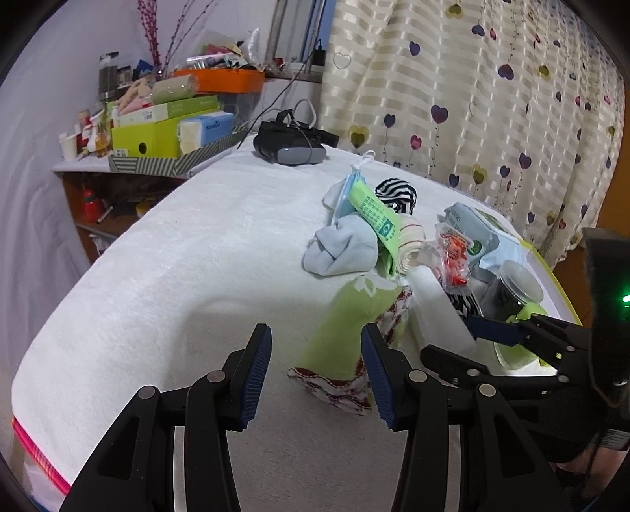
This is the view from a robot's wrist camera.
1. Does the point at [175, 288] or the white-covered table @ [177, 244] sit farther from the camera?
The white-covered table @ [177, 244]
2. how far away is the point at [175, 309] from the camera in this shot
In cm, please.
17.2 cm
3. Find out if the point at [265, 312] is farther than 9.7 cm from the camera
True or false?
True
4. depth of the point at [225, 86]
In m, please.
0.527 m
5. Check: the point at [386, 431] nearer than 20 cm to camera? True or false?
True
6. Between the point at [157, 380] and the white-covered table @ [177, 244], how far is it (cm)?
14.8 cm
